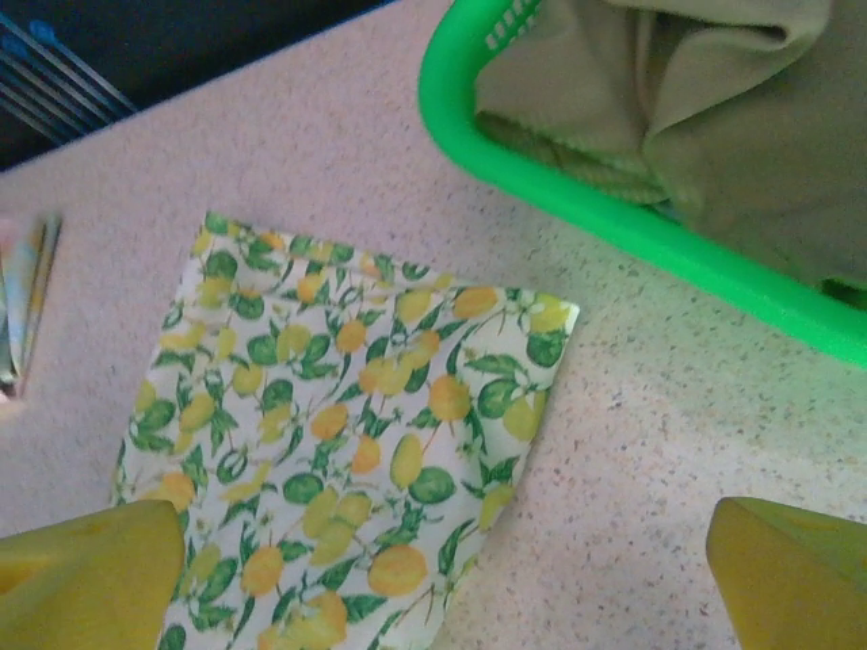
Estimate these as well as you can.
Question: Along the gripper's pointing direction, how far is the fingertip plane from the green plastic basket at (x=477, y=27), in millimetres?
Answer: 214 mm

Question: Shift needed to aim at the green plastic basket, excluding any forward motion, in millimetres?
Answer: right 17 mm / up 90 mm

